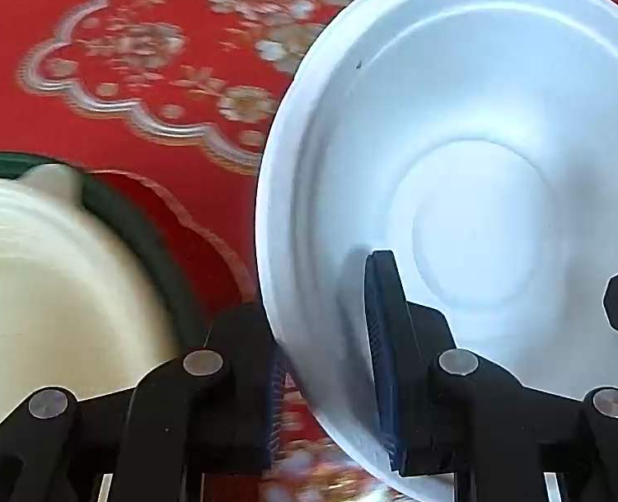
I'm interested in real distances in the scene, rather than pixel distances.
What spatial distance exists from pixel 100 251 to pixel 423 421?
0.380 ft

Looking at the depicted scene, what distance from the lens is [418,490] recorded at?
99 millimetres

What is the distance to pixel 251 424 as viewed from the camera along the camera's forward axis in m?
0.076

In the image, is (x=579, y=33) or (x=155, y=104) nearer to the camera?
(x=579, y=33)

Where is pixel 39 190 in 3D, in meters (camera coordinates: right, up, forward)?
(-0.093, 0.017, 0.158)

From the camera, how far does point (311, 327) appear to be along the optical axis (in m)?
0.100

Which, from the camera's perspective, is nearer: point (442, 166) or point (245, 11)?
point (442, 166)

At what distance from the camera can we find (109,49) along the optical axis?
30.2cm

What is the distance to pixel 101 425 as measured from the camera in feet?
0.243

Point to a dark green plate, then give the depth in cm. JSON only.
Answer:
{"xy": [138, 244], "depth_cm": 15.9}

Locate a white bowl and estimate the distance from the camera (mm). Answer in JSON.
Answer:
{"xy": [498, 136], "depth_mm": 143}

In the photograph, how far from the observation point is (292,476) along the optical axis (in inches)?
7.67

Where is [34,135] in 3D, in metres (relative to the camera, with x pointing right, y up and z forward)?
(-0.166, 0.062, 0.268)

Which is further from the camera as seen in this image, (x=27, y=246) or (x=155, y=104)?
(x=155, y=104)

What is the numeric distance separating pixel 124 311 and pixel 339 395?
3.12 inches

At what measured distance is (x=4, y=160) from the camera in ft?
0.549

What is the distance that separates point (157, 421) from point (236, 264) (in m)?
0.168

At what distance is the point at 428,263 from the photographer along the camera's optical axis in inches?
5.64

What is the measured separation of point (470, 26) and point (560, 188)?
0.061 m
